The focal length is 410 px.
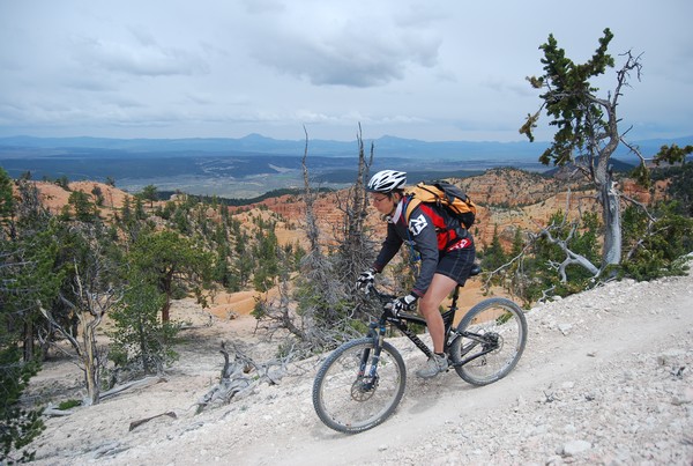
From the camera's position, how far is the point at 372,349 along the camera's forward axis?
14.6 feet

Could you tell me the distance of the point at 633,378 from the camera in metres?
4.33

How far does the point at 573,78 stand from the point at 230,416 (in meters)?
11.9

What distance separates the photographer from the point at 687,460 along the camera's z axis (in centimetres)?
263

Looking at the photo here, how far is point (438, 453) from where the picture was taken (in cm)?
378

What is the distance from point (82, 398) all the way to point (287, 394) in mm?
12219

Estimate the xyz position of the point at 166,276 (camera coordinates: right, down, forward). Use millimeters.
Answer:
(-10943, 2674, 24750)

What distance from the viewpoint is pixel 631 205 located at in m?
12.2

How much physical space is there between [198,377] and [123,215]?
5103 cm

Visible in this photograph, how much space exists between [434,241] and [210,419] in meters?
4.33

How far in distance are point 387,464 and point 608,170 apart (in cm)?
1045

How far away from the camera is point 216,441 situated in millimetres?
4836

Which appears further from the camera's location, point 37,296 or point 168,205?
point 168,205

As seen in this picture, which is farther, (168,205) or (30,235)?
(168,205)

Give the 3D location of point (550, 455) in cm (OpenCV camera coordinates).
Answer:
(163, 178, 325)

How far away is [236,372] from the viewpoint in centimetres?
881

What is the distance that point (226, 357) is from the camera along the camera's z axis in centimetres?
859

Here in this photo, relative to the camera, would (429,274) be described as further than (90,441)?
No

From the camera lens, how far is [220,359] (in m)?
22.3

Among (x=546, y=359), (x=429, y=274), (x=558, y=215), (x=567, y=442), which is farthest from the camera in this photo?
(x=558, y=215)

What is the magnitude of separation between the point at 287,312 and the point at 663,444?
31.4 feet

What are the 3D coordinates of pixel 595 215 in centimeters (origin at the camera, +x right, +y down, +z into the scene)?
(876, -61, 1430)

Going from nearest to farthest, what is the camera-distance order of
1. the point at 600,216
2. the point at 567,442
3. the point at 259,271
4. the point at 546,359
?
the point at 567,442, the point at 546,359, the point at 259,271, the point at 600,216
